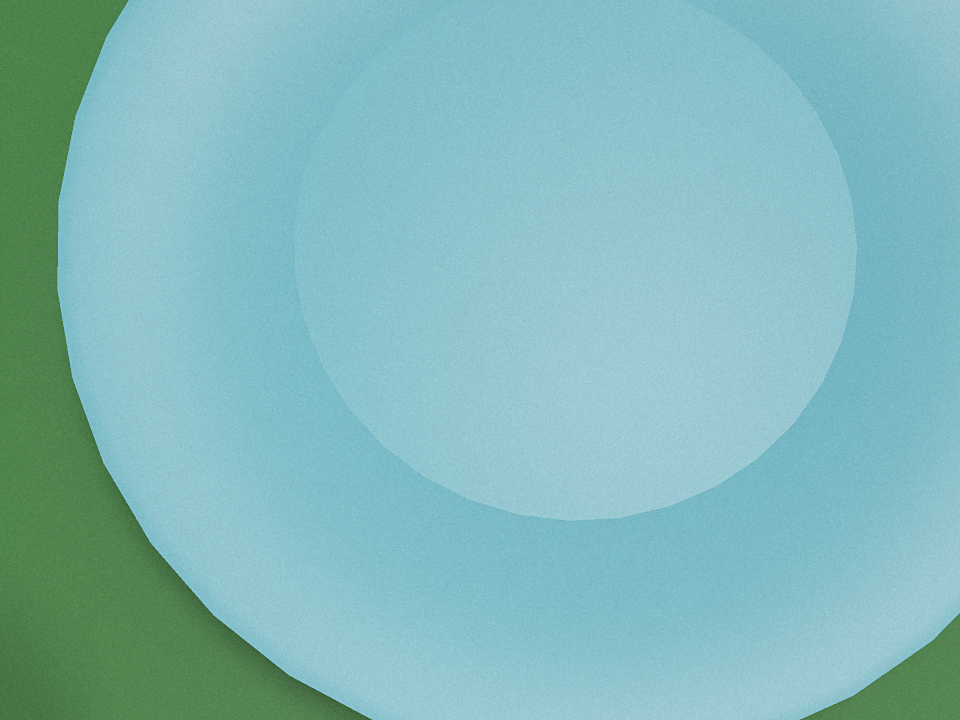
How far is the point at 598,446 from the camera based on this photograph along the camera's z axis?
0.219 metres

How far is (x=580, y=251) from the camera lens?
226 millimetres

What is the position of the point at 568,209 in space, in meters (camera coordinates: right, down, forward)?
(0.017, -0.028, 0.228)

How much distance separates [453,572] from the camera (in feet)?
0.688

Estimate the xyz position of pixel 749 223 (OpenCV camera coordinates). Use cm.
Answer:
(5.0, -2.5, 22.7)

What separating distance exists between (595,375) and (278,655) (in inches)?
2.92

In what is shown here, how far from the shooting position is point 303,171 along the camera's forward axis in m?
0.230

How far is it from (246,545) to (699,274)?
0.312 feet

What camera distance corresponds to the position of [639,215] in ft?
0.747

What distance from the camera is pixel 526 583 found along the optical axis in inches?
8.26

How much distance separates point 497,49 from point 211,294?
0.237ft

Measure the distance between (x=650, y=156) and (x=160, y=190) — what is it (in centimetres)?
9.1

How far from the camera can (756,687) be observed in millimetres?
200

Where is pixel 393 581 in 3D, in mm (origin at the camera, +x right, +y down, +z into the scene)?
(-15, 38, 208)

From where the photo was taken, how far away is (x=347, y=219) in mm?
228

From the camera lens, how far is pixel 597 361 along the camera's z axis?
22.2 centimetres

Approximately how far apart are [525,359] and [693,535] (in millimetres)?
43

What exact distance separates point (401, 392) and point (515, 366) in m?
0.021
